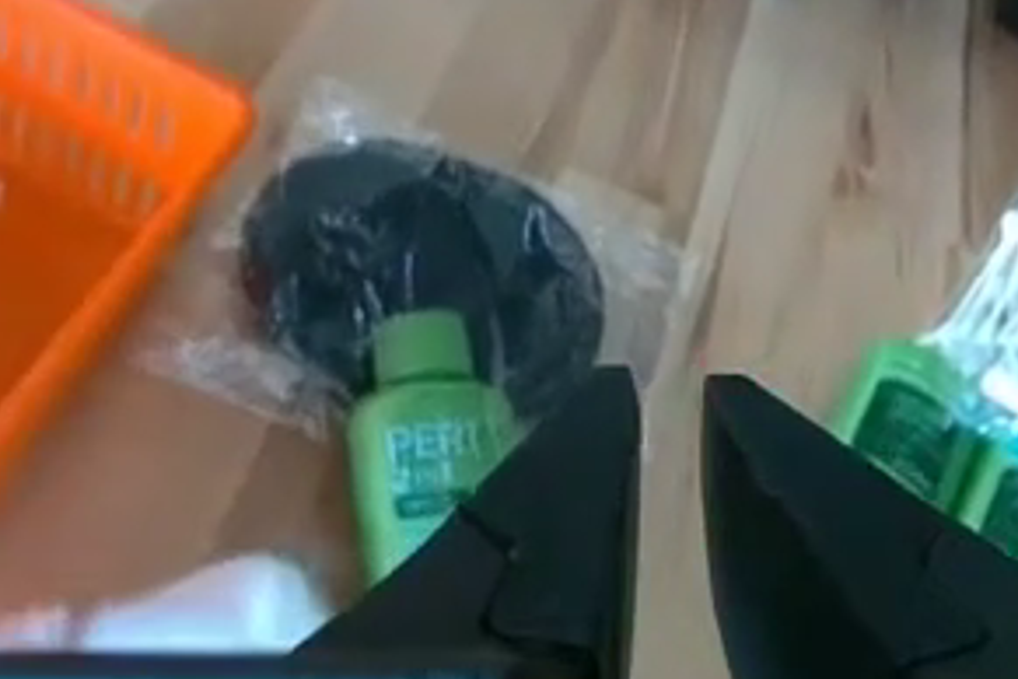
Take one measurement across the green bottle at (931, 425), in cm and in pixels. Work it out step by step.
True size: about 3.9 cm
Edges: (855, 385), (981, 452)
Size in the image = sqrt((981 - 855)^2 + (452 - 385)^2) = 143 px
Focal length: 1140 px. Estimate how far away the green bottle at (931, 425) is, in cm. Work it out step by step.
Distance from the camera = focal length * true size / size in the image = 1140 * 3.9 / 143 = 31.1 cm
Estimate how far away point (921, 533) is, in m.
0.072
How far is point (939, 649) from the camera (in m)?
0.059
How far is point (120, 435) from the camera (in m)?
0.257
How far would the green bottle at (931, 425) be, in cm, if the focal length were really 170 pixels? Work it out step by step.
Distance from the camera = focal length * true size / size in the image = 170 * 3.9 / 143 = 4.6 cm
